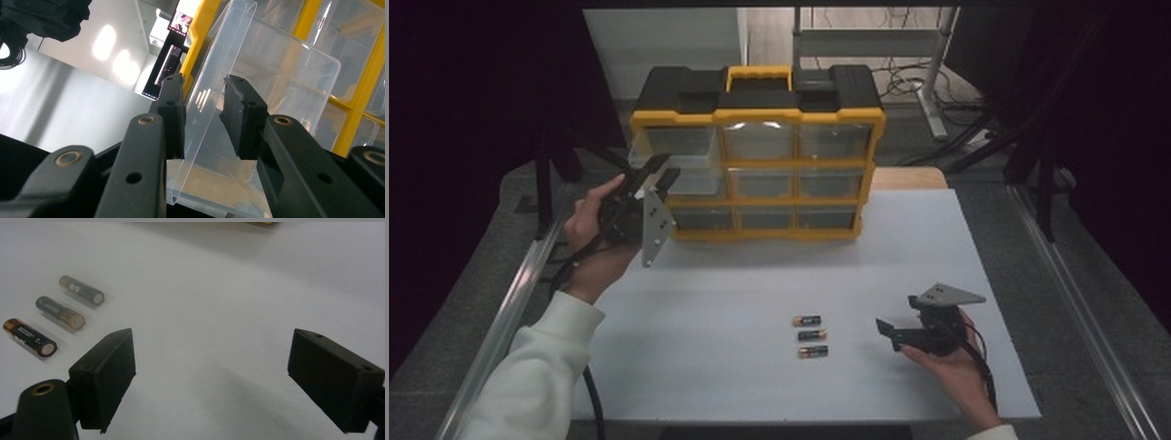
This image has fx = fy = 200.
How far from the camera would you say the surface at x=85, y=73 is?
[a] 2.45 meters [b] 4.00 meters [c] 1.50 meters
[c]
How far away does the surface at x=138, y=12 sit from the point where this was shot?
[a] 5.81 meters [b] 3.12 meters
[b]
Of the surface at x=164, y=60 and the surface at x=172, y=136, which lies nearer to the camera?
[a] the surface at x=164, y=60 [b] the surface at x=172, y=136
[b]
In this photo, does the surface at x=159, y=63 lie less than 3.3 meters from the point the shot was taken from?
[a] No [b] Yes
[b]
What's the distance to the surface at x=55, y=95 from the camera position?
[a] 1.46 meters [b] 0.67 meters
[a]
